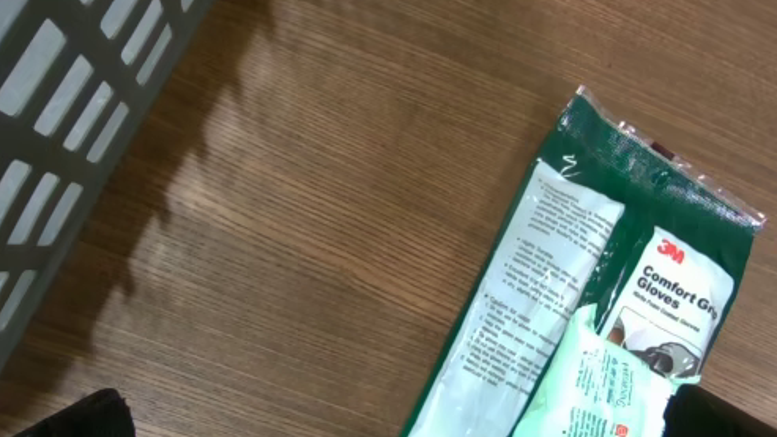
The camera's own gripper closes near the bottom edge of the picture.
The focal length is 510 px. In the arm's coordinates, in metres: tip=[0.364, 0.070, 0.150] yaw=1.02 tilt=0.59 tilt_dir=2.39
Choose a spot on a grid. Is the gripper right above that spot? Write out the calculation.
Grid: pixel (43, 35)
Where the gripper would land: (354, 344)
Gap right in the image: about -0.090 m
Gap up in the image: about 0.090 m
Image right, in the arm's axes = (cos(yaw), sin(yaw)) = (cos(1.02), sin(1.02)) = (0.523, 0.852)
Image up, in the arm's axes = (-sin(yaw), cos(yaw)) = (-0.852, 0.523)
Move = gap right * image right + gap up * image up = -0.090 * (0.523, 0.852) + 0.090 * (-0.852, 0.523) = (-0.124, -0.030) m
New position = tip + move = (0.364, 0.070) + (-0.124, -0.030) = (0.240, 0.040) m
Length of the move = sqrt((-0.124)^2 + (-0.030)^2) = 0.128 m
Lined up (within 0.02 m)? 0.128 >= 0.02, so no
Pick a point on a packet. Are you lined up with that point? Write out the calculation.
Packet: pixel (607, 205)
Where the gripper would land: (354, 344)
Gap right in the image: about 0.132 m
Gap up in the image: about 0.072 m
Image right, in the arm's axes = (cos(yaw), sin(yaw)) = (cos(1.02), sin(1.02)) = (0.523, 0.852)
Image up, in the arm's axes = (-sin(yaw), cos(yaw)) = (-0.852, 0.523)
Move = gap right * image right + gap up * image up = 0.132 * (0.523, 0.852) + 0.072 * (-0.852, 0.523) = (0.008, 0.150) m
New position = tip + move = (0.364, 0.070) + (0.008, 0.150) = (0.372, 0.220) m
Length of the move = sqrt(0.008^2 + 0.150^2) = 0.150 m
Lined up (within 0.02 m)? 0.150 >= 0.02, so no
